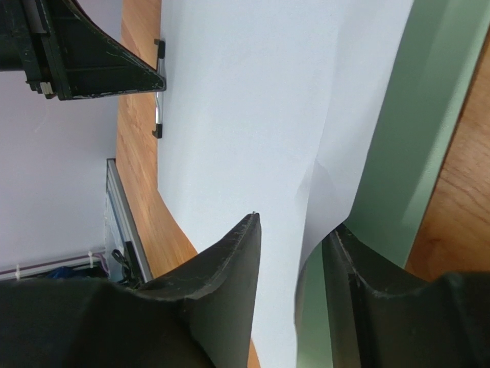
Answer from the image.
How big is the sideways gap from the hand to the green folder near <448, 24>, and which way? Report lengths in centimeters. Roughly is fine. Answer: 5 centimeters right, approximately.
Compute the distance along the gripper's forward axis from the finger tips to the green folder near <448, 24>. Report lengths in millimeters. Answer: 27 millimeters.
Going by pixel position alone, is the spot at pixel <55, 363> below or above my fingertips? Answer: In the image, the spot at pixel <55, 363> is below the fingertips.
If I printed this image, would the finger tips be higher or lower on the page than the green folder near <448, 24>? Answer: The finger tips are lower in the image.
